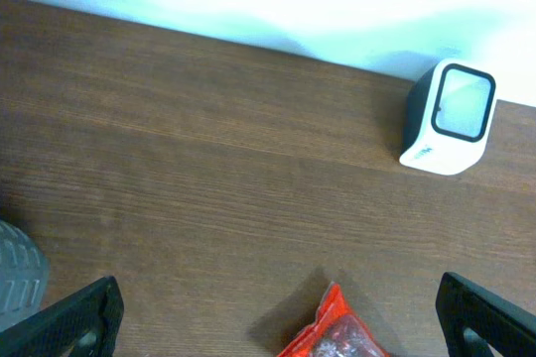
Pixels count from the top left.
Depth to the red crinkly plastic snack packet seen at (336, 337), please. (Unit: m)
0.329 m

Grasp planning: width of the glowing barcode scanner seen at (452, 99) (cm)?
10.1 cm

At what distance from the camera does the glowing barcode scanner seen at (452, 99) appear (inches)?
15.1 in

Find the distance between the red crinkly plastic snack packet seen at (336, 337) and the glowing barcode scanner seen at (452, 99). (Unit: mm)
302 mm

